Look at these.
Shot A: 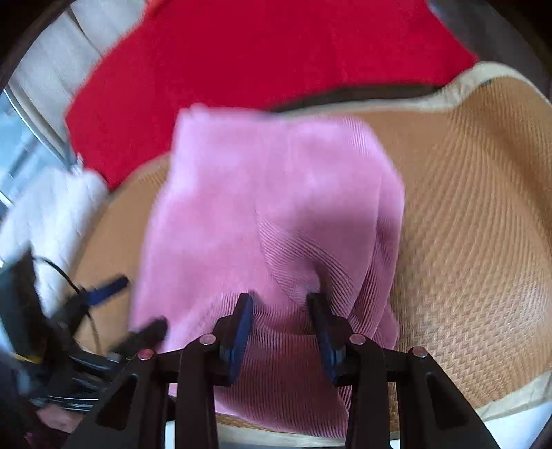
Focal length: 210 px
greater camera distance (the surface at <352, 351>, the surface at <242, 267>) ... the surface at <242, 267>
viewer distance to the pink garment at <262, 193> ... 5.5 in
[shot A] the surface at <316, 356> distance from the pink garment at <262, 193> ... 4.1 in
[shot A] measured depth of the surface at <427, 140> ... 7.6 in
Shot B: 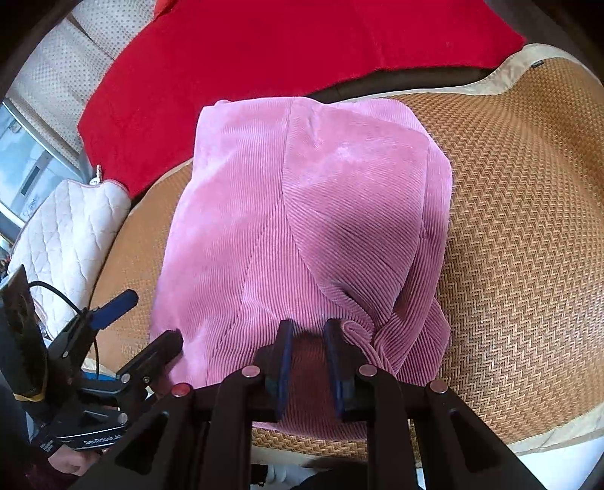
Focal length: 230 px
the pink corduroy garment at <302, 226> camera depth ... 4.6 in
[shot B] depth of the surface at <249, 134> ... 5.9 in
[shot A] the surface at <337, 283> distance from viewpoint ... 4.1 in
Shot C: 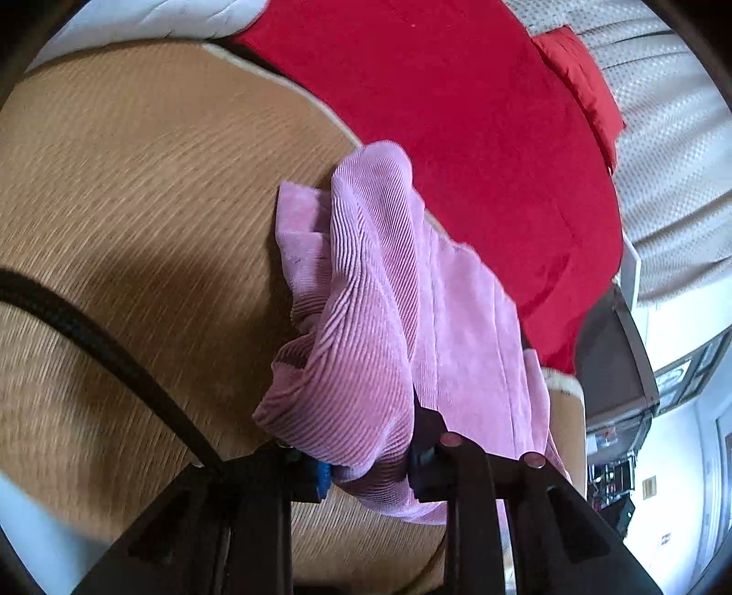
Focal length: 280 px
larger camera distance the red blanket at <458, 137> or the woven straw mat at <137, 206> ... the red blanket
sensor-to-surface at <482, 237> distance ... 17.4 in
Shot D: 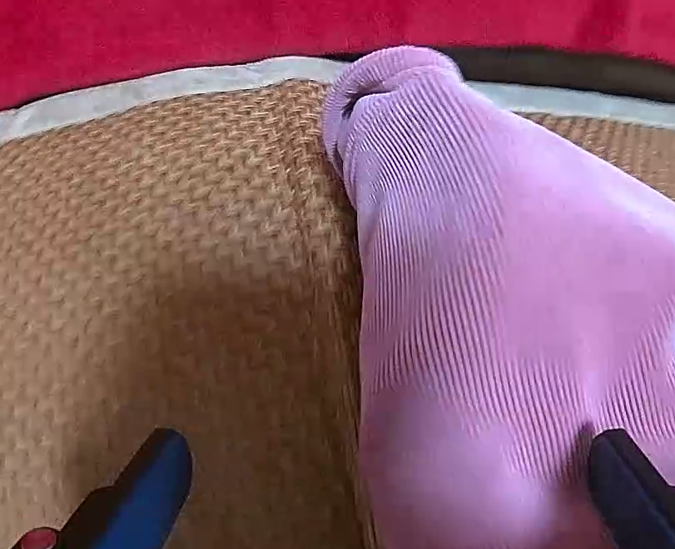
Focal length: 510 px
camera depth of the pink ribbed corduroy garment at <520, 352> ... 4.2 in
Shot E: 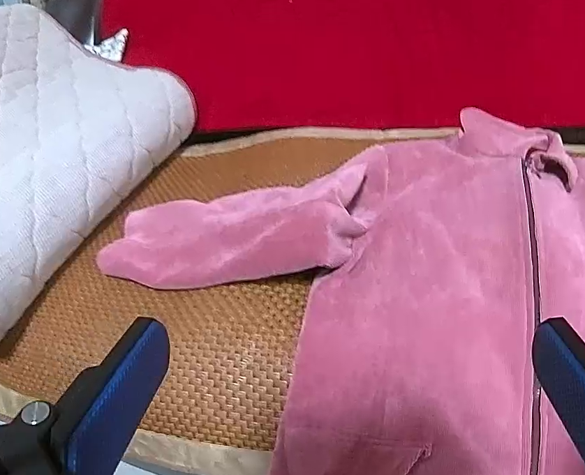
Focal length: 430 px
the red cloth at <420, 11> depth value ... 24.5 in
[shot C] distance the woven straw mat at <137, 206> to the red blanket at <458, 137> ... 16.9 in
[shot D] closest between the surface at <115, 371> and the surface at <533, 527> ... the surface at <533, 527>
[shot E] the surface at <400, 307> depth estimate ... 14.1 in
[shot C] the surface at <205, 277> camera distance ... 4.5 in
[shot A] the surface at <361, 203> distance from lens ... 4.7 in
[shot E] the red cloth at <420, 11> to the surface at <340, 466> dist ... 26.3 in
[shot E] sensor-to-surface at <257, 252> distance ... 15.8 in
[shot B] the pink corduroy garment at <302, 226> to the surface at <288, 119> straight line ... 3.4 in
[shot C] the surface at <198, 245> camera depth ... 4.5 in
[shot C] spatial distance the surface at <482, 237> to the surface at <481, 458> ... 17.5 in
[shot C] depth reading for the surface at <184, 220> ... 4.4 in
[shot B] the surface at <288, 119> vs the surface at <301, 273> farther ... the surface at <288, 119>
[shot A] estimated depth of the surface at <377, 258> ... 4.5 in
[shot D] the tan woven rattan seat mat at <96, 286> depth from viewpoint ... 6.9 in
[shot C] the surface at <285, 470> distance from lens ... 2.7 in
